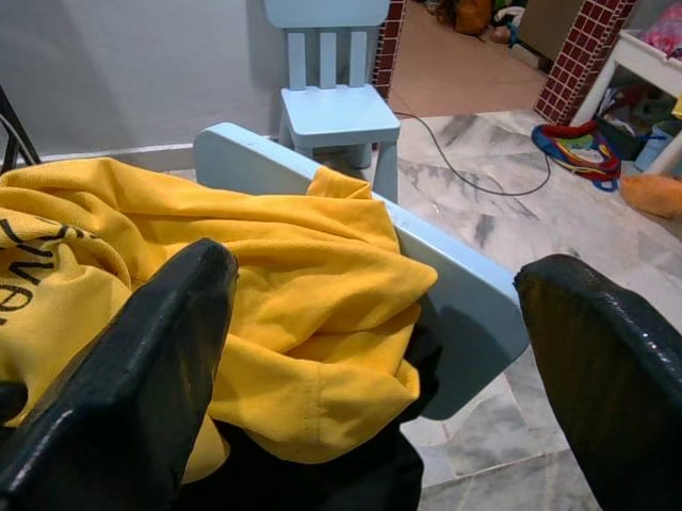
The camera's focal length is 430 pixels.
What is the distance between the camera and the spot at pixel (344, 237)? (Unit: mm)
303 mm
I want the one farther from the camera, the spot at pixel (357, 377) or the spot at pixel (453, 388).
the spot at pixel (453, 388)
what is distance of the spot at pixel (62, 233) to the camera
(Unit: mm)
207 mm
